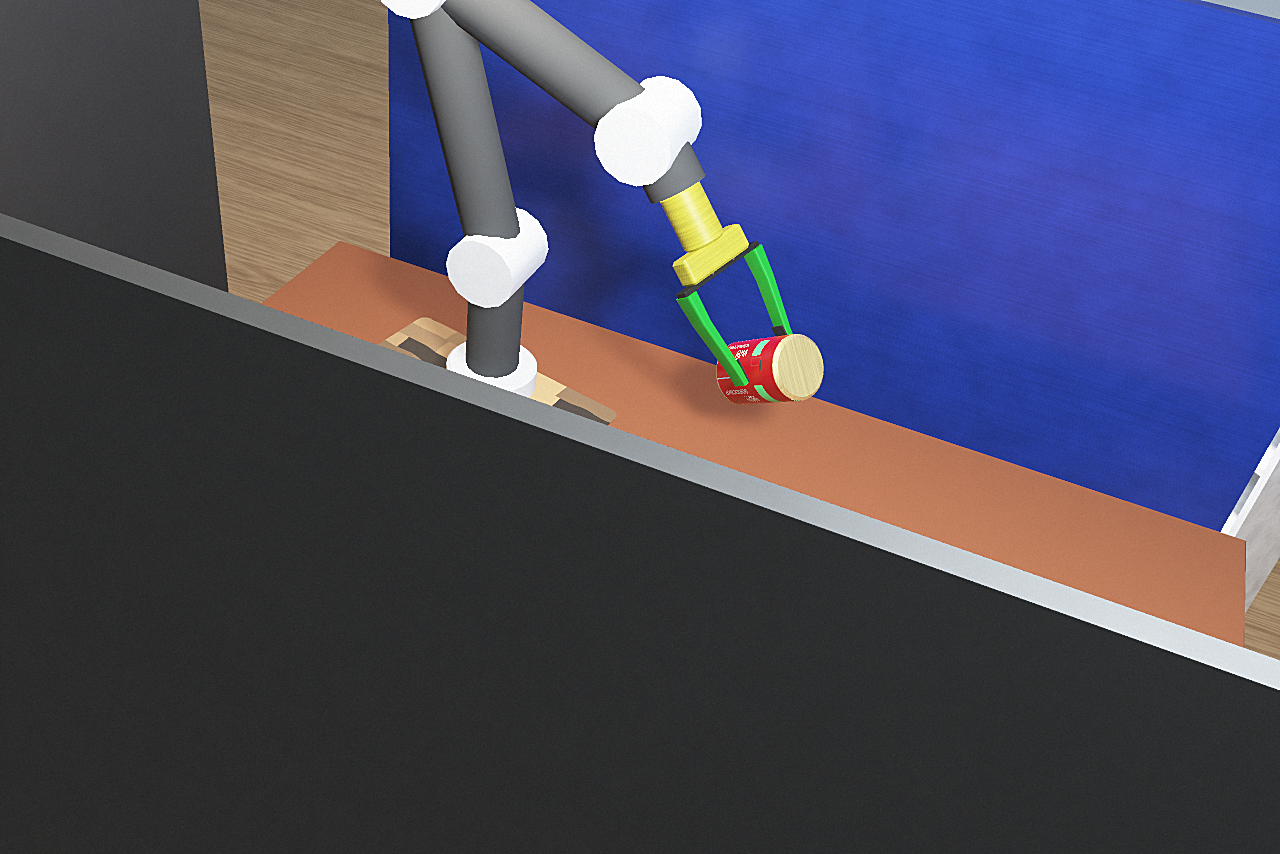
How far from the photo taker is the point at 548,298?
76.84 inches

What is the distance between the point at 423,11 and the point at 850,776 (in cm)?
91.3

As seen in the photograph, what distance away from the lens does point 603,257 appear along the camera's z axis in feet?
6.134

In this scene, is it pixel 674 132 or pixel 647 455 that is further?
pixel 674 132

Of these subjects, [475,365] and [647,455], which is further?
[475,365]

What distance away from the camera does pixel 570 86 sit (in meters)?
1.310

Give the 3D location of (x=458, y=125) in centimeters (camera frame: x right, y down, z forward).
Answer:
(-19.8, -32.9, 137.3)

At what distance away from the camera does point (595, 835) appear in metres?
0.857

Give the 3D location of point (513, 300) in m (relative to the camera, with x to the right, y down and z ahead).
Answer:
(-0.151, -0.151, 1.502)

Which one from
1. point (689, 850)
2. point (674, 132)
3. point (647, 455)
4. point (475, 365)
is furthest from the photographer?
point (475, 365)

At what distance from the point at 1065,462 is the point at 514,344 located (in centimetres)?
79.8

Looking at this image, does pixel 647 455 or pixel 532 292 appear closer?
pixel 647 455

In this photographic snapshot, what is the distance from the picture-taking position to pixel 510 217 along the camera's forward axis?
4.745 feet

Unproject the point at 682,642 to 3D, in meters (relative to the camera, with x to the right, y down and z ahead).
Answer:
(0.024, 0.123, 0.716)

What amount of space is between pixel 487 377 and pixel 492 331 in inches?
2.76

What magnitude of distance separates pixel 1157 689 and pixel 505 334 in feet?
3.405

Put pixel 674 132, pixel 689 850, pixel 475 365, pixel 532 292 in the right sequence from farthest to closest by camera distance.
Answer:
pixel 532 292 > pixel 475 365 > pixel 674 132 > pixel 689 850

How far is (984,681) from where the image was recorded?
0.646m

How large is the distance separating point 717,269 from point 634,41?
1.445 ft

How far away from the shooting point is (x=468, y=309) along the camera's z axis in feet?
5.019

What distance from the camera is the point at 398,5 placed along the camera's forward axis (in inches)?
51.15

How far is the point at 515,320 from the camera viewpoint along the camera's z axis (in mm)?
1527

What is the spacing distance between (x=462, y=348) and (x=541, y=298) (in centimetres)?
37.4
